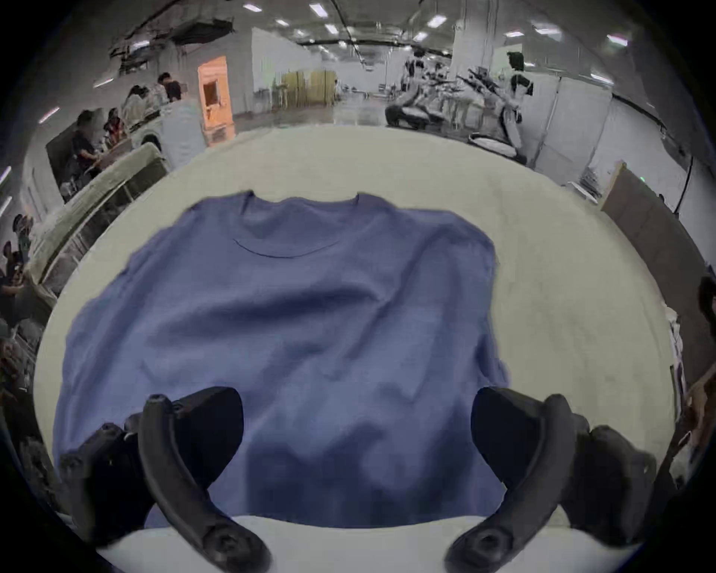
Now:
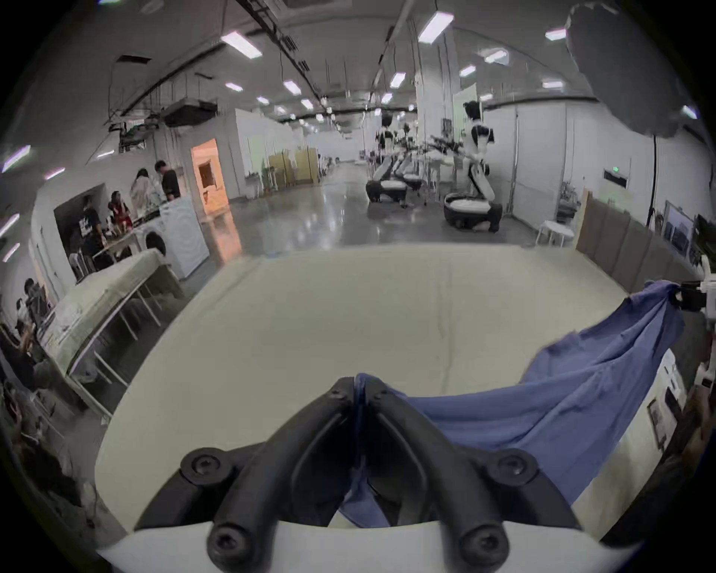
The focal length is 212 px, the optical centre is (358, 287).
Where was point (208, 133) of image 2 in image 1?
[219, 51]
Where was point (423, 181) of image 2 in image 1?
[446, 119]
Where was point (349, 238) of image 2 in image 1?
hidden
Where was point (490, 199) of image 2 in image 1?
[517, 146]
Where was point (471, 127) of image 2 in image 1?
[512, 75]
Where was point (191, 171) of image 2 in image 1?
[195, 88]
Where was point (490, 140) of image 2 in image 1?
[528, 93]
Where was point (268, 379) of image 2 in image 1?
[262, 197]
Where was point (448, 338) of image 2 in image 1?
[506, 201]
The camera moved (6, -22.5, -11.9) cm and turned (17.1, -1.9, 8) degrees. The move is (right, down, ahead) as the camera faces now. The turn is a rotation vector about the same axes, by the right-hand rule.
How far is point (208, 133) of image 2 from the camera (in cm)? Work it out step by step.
Match in image 1: (219, 51)
Lens distortion: too large to triangulate
Depth by eye ≈ 429.2 cm
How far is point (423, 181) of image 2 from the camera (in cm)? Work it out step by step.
Match in image 1: (446, 119)
Lens distortion: too large to triangulate
Depth by eye ≈ 419.6 cm
